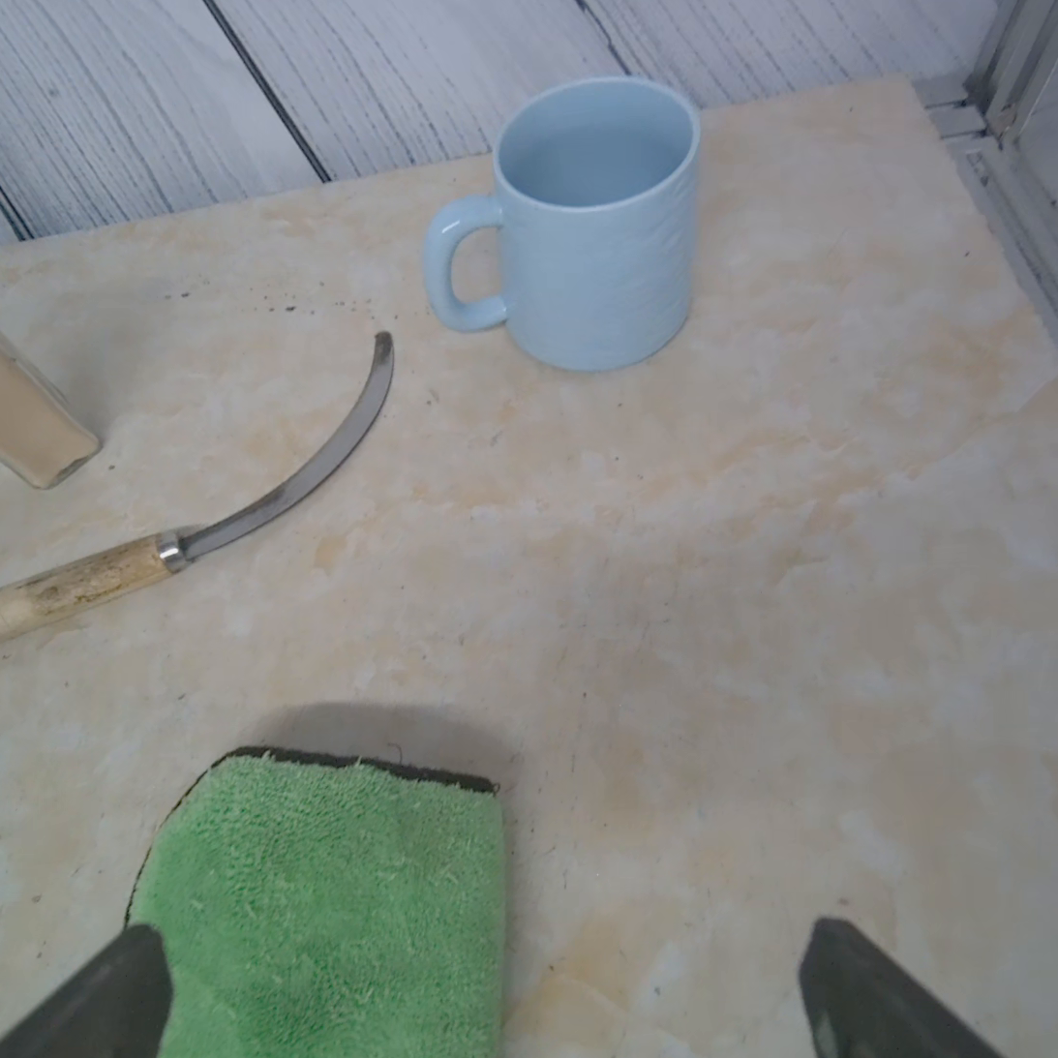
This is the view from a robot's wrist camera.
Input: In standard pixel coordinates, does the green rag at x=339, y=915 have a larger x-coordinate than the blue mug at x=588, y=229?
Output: no
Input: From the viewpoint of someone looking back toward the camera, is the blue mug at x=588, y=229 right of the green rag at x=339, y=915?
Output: no
